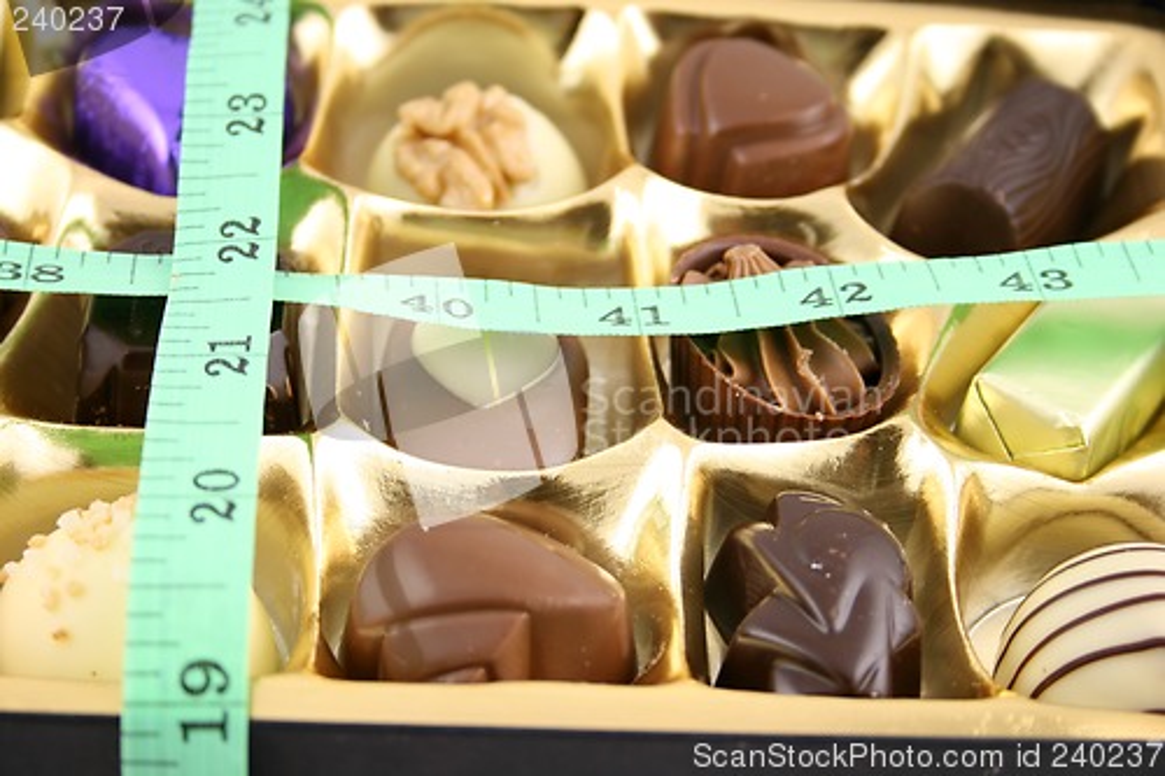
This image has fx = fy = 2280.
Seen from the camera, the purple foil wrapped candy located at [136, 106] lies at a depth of 0.32 m.
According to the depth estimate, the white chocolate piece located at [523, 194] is 0.32 m from the camera.
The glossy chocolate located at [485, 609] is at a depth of 0.26 m.
